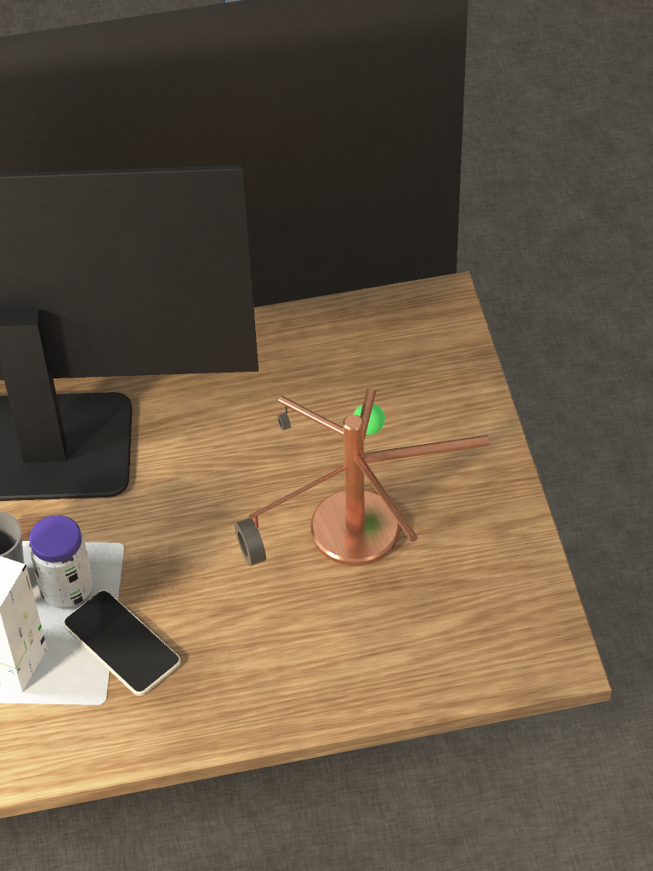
In reality, the phone is 0.07 m wide.
In reality, the jar is 0.07 m wide.
The direct distance between the jar seen at (60, 560) and the phone seen at (122, 642) works out to 0.13 m.
